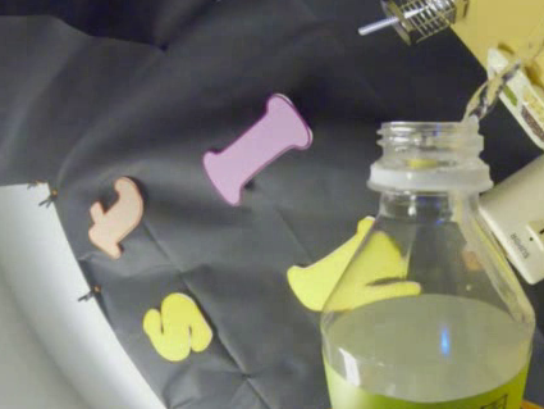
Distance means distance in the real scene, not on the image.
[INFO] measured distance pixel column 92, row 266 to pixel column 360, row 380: 135.9 cm
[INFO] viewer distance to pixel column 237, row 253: 98.3 cm
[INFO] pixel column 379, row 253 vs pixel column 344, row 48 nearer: pixel column 379, row 253
